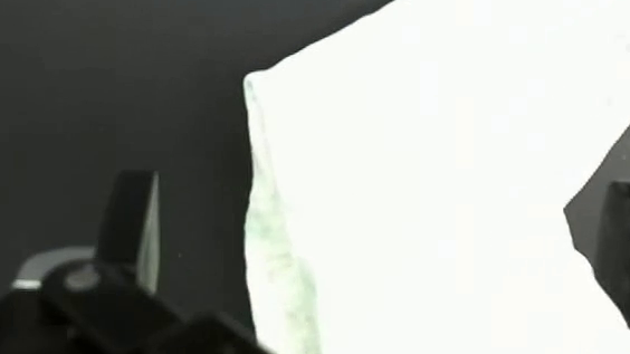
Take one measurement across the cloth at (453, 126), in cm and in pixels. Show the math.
True size ≈ 13.2 cm
Edge pixels: (248, 113), (618, 138)
Size in the image = sqrt((618 - 248)^2 + (138 - 113)^2) = 371 px
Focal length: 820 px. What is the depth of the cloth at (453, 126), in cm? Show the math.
Depth = focal length * true size / size in the image = 820 * 13.2 / 371 = 29.2 cm
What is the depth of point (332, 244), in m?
0.305
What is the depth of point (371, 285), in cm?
30.6
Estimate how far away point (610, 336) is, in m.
0.305
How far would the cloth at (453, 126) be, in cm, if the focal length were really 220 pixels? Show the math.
Depth = focal length * true size / size in the image = 220 * 13.2 / 371 = 7.8 cm
